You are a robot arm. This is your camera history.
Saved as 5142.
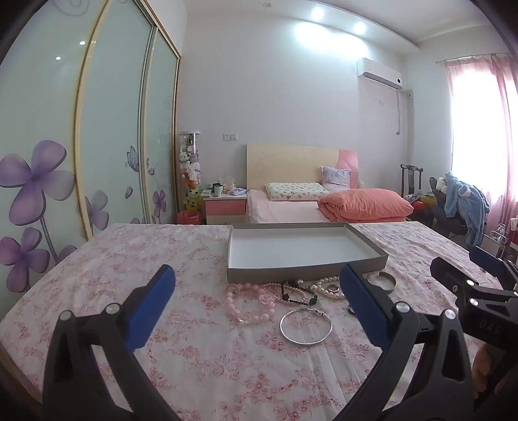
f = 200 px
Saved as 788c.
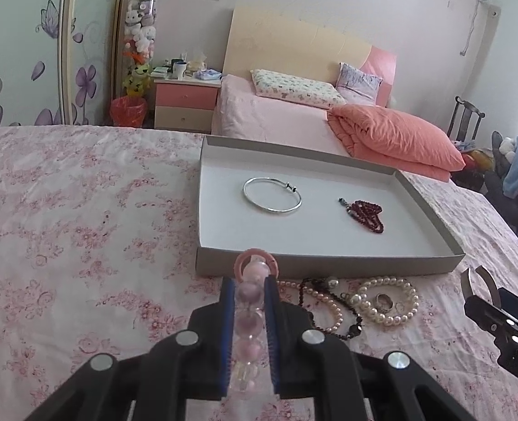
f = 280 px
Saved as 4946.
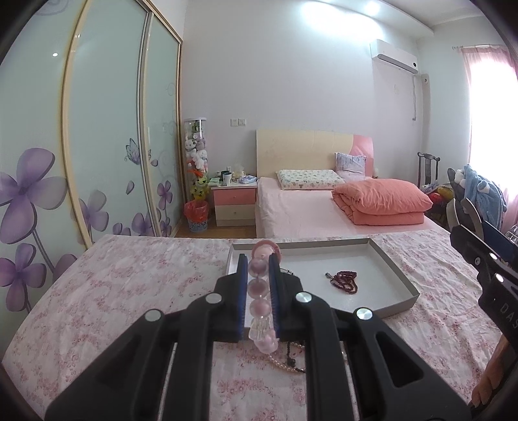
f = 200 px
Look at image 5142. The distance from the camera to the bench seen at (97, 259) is 34 cm.
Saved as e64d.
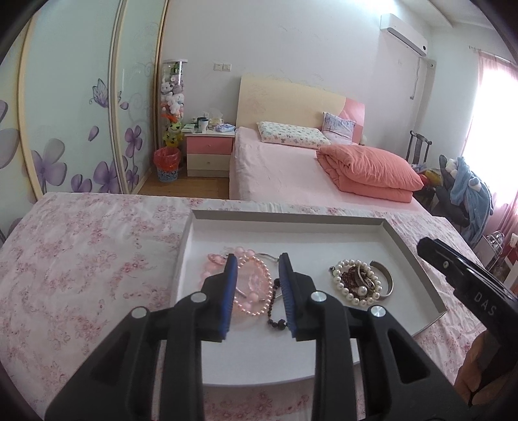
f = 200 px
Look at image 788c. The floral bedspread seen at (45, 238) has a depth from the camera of 21 cm.
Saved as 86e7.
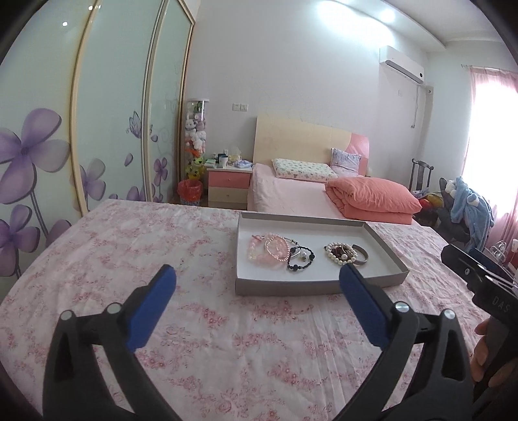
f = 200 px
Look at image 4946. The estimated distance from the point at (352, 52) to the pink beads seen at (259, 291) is 286 cm.
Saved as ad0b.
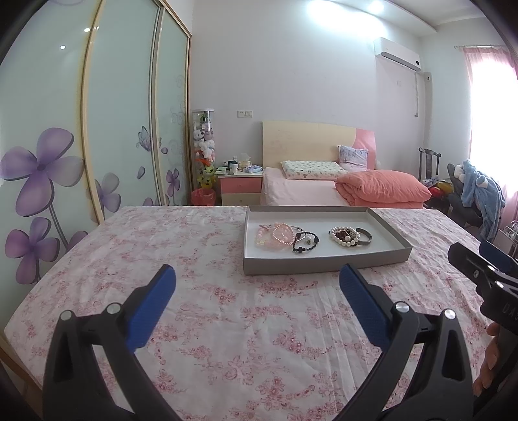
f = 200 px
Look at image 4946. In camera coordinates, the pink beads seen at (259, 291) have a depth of 12 cm.
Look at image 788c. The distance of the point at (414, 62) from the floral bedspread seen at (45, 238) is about 291 cm.
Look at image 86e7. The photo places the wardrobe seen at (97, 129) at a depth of 72 cm.
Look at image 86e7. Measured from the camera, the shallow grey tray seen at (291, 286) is 26 cm away.
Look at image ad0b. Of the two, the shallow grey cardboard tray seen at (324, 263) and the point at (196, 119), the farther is the point at (196, 119).
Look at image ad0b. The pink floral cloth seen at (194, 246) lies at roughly 37 cm from the camera.
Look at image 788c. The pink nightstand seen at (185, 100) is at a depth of 178 cm.
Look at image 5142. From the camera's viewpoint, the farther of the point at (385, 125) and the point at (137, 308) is the point at (385, 125).
